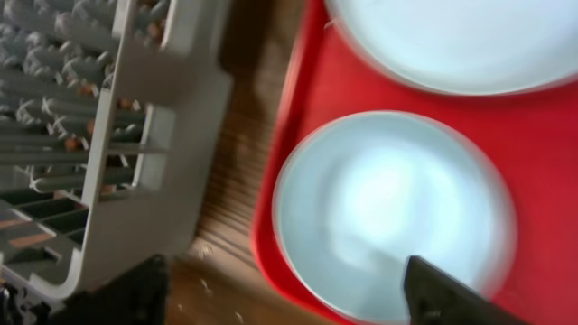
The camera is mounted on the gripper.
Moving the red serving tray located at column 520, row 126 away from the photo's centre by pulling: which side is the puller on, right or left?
Right
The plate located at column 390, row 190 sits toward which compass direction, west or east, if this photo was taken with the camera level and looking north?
East
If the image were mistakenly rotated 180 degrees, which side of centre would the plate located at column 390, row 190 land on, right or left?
Left
